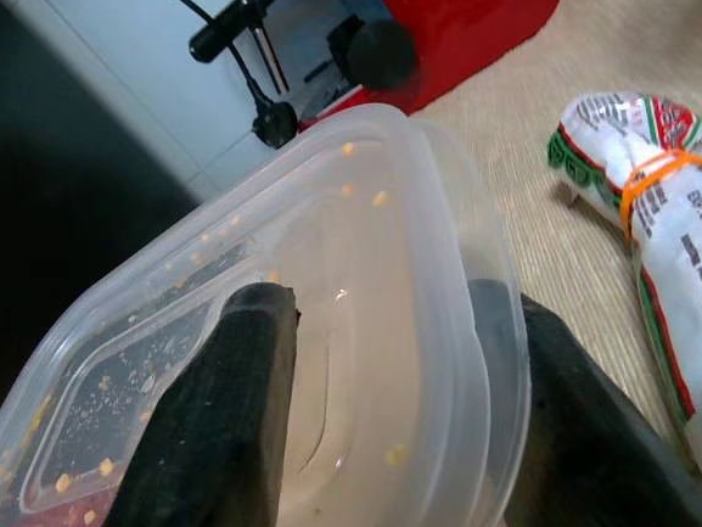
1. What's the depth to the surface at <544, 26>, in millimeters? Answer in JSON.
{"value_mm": 347}
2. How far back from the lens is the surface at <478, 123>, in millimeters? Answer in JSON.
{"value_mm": 294}
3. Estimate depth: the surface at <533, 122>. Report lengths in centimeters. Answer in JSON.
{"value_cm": 25.0}
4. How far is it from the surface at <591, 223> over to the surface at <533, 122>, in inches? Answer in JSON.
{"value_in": 3.7}
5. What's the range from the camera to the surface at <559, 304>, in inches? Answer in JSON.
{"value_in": 6.1}
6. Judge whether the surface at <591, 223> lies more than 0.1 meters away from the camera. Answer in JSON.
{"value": true}
